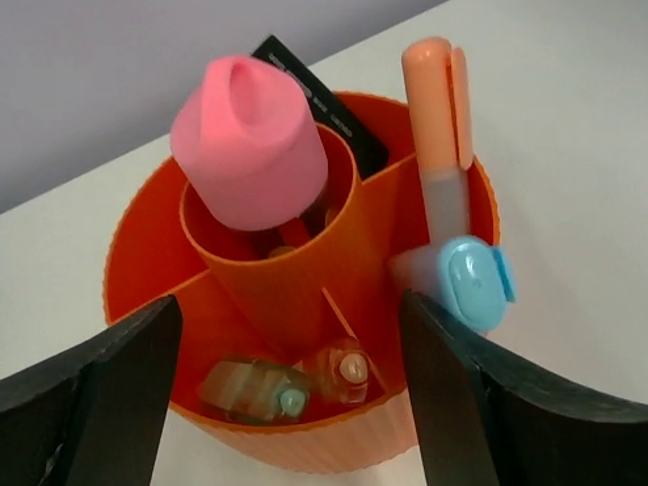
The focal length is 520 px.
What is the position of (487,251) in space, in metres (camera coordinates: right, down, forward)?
(0.039, 0.002, 0.125)

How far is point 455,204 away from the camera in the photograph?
17.7 centimetres

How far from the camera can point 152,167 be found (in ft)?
1.237

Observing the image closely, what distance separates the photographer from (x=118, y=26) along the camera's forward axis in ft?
1.146

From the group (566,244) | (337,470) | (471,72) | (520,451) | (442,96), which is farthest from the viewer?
(471,72)

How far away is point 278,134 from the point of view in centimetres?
14.4

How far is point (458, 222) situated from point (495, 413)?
11.0cm

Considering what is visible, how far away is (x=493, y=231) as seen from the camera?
175 mm

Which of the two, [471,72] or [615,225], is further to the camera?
[471,72]

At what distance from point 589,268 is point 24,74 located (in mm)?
372

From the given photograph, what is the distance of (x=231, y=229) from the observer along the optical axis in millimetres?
178

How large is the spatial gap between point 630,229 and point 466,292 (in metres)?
0.187

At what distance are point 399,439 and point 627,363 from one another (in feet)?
0.372

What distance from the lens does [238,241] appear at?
0.591ft

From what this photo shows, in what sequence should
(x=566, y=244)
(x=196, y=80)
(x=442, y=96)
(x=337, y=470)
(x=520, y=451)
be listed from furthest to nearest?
1. (x=196, y=80)
2. (x=566, y=244)
3. (x=337, y=470)
4. (x=442, y=96)
5. (x=520, y=451)

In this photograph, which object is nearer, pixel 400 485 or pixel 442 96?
pixel 442 96

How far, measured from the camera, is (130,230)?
214 mm

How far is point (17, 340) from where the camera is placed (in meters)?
0.315

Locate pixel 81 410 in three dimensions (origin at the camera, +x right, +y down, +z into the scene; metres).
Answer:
(-0.040, 0.028, 0.084)

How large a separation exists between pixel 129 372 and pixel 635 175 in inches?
10.99

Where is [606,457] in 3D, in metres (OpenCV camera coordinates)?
(0.026, 0.020, 0.048)

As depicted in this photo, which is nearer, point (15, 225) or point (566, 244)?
point (566, 244)

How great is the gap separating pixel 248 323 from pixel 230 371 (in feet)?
0.074
